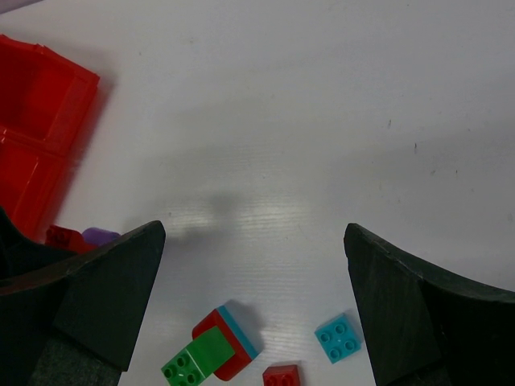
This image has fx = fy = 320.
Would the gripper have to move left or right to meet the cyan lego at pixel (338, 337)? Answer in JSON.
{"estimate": "right"}
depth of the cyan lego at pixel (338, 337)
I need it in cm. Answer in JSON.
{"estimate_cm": 29.6}
